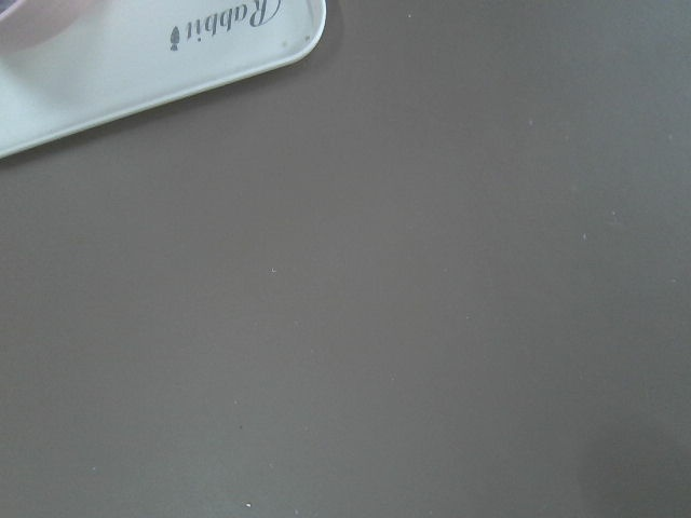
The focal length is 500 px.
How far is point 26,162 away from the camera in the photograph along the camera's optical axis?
38.2 centimetres

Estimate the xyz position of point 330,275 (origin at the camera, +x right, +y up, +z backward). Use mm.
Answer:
(-11, -10, -367)

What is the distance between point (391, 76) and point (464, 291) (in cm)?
16.2

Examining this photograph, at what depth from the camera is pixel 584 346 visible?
1.164ft

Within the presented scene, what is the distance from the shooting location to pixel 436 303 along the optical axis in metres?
0.362

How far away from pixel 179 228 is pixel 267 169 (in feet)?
0.260

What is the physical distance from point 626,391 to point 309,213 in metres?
0.259

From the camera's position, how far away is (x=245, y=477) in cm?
38.1

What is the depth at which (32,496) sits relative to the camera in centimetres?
39.7

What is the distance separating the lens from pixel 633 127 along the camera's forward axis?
1.129ft

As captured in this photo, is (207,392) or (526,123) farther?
(207,392)

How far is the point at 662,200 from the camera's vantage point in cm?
34.5

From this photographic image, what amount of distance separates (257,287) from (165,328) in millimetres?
78

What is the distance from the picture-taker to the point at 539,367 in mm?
358

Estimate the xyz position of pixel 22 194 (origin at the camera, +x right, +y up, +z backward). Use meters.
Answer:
(-0.249, 0.052, -0.384)

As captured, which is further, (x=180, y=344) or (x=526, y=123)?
(x=180, y=344)

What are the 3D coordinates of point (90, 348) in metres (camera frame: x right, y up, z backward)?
(-0.197, -0.066, -0.386)

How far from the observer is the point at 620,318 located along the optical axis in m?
0.352

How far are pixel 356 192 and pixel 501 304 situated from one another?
0.131 meters

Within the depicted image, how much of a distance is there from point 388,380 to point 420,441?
5.1cm
